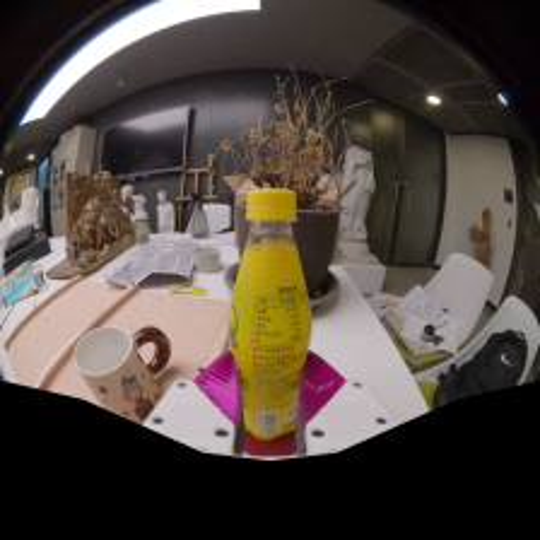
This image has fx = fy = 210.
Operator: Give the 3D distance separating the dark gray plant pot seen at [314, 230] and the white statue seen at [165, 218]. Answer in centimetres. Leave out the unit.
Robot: 226.5
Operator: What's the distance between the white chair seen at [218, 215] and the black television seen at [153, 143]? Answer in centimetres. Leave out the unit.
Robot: 158.4
